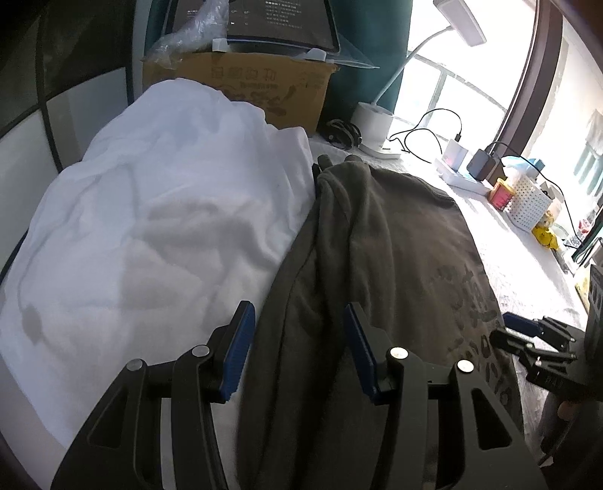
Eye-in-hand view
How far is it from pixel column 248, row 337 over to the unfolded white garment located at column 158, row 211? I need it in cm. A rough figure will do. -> 10 centimetres
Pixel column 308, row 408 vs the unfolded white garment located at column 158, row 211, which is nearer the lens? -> Pixel column 308, row 408
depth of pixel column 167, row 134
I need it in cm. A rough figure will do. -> 15 centimetres
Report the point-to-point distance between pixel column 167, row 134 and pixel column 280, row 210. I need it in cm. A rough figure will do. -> 12 centimetres
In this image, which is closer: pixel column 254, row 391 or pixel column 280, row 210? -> Pixel column 254, row 391
